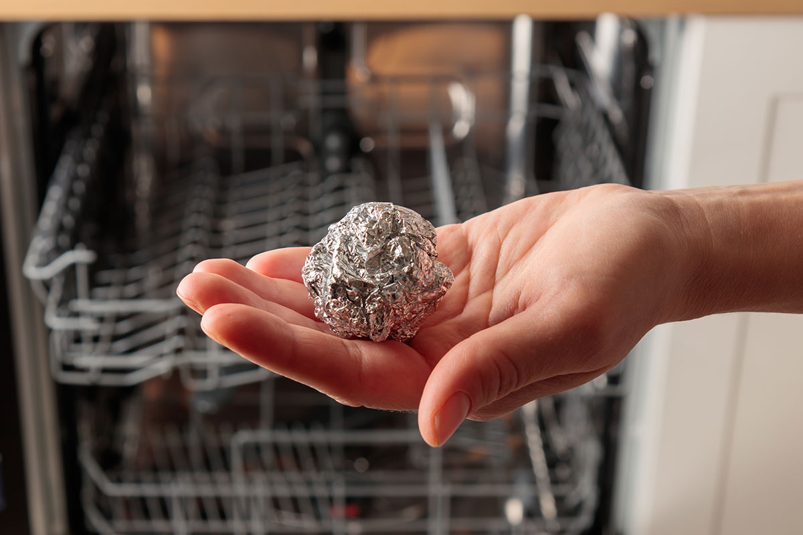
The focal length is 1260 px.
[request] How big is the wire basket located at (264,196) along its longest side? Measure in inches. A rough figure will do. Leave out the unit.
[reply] 20
